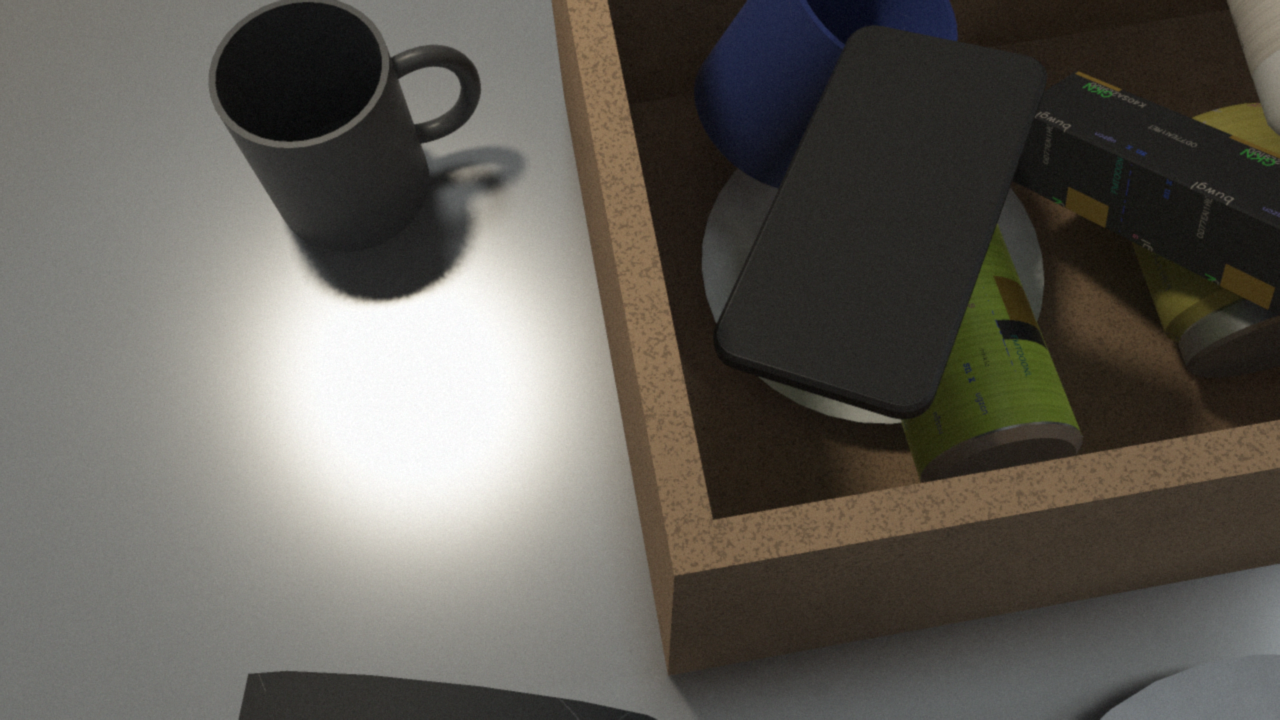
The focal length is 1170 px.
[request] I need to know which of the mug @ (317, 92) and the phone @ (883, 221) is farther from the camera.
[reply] My answer is the mug.
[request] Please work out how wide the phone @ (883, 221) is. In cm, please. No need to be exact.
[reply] Close to 7 cm.
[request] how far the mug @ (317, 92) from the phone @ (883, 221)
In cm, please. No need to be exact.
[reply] ~32 cm
